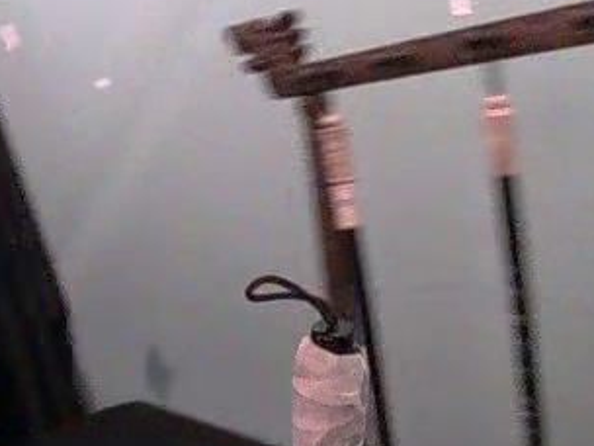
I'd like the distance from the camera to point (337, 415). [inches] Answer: Approx. 5.0 inches.
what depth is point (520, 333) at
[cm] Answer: Approx. 28.7 centimeters.
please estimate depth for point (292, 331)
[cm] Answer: Approx. 67.2 centimeters.
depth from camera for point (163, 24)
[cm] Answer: Approx. 68.2 centimeters.
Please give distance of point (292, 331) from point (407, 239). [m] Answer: Approx. 0.171 meters.
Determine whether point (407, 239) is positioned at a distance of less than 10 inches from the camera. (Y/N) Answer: N.
